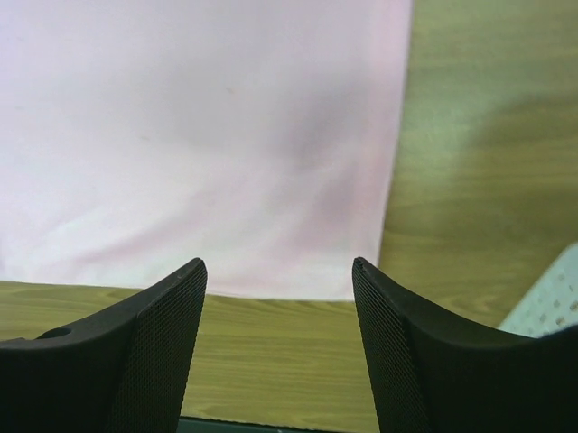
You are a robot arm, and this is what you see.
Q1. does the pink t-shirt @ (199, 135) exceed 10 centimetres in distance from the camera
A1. Yes

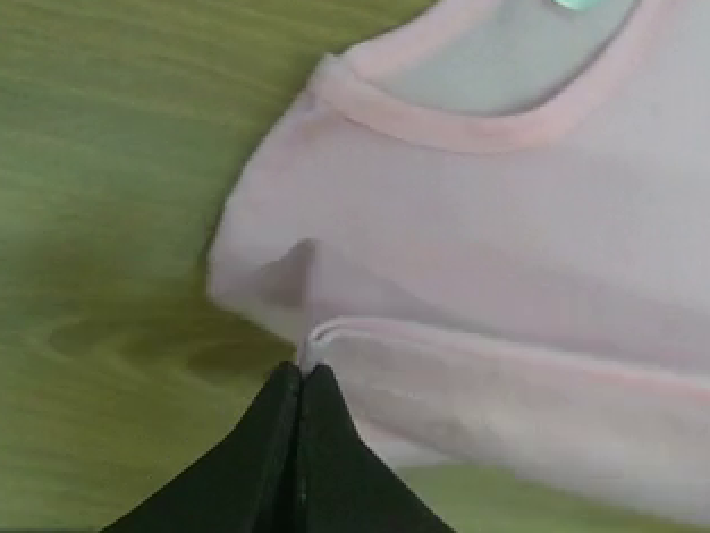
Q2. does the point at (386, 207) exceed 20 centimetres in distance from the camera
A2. Yes

